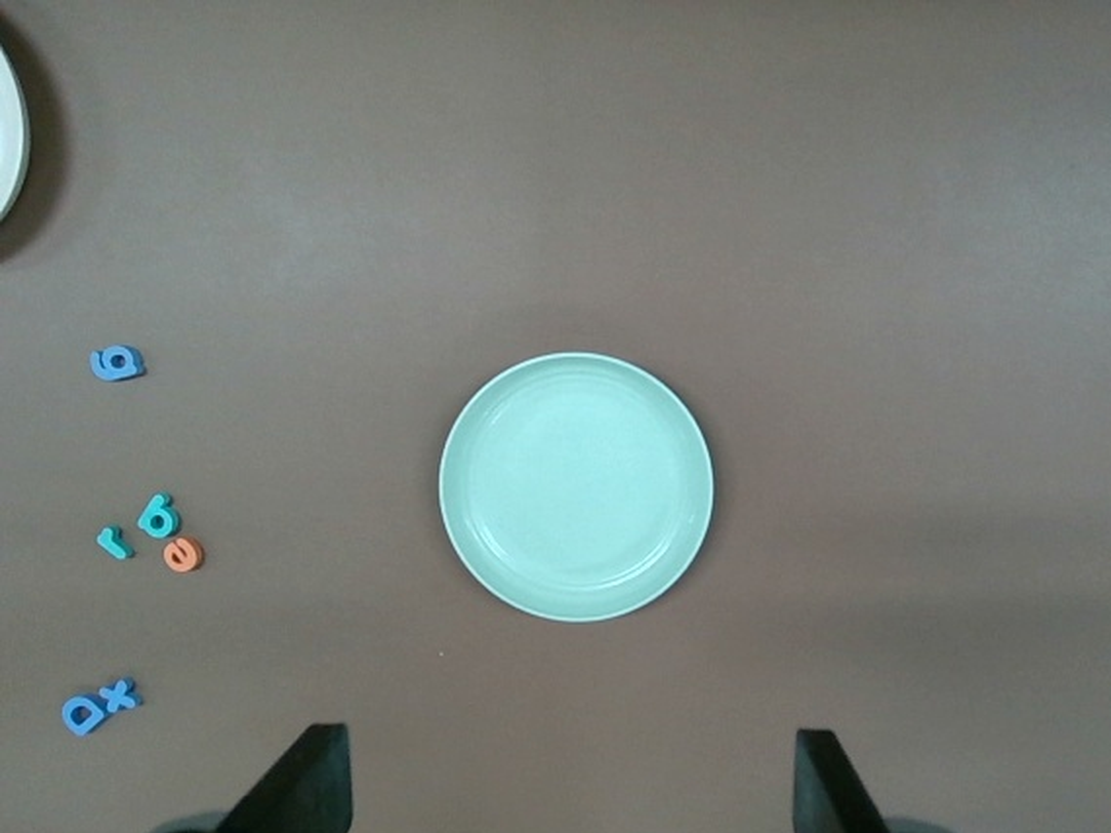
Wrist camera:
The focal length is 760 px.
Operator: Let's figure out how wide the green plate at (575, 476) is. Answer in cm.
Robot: ~20 cm
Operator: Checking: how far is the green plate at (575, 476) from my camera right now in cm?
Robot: ~57 cm
